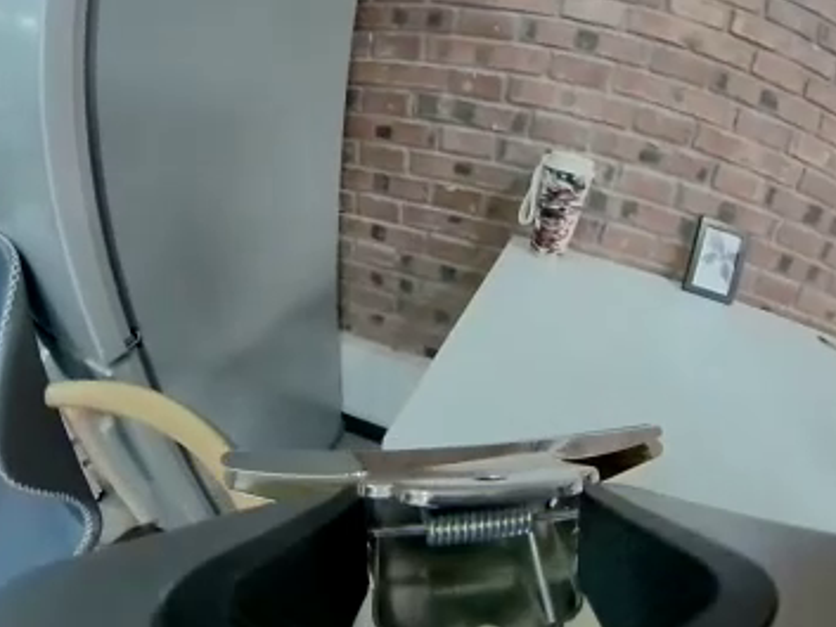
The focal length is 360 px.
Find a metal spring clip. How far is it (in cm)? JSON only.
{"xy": [462, 587], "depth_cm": 7.7}
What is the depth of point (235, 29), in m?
0.330
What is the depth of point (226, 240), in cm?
45.7
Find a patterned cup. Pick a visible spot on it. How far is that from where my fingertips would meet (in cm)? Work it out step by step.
Where the fingertips would meet: at (490, 488), depth ≈ 11.0 cm
Patterned cup: at (560, 202), depth ≈ 57.4 cm
Ahead = object depth − fingertip depth = 57.4 − 11.0 = 46.4 cm
Right of the fingertips ≈ 15.0 cm
Down from the fingertips ≈ -25.7 cm
Straight-line distance = √(ahead² + right² + down²) = √(46.4² + 15.0² + (-25.7)²) = 55.1 cm
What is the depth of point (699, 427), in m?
0.320
